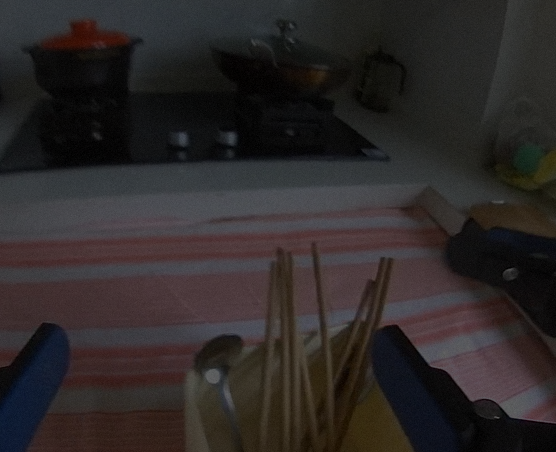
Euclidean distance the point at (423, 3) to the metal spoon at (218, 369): 107.5 cm.
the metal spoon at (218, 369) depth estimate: 22.8 cm.
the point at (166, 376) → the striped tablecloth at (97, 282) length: 16.3 cm.
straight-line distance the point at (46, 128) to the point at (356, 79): 93.3 cm.
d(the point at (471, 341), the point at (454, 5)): 81.2 cm.
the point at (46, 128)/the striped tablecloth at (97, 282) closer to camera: The striped tablecloth at (97, 282).
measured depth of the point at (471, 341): 45.5 cm.
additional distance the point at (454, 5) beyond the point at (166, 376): 44.5 cm.
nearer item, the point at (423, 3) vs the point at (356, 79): The point at (423, 3).
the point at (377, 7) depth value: 106.4 cm.
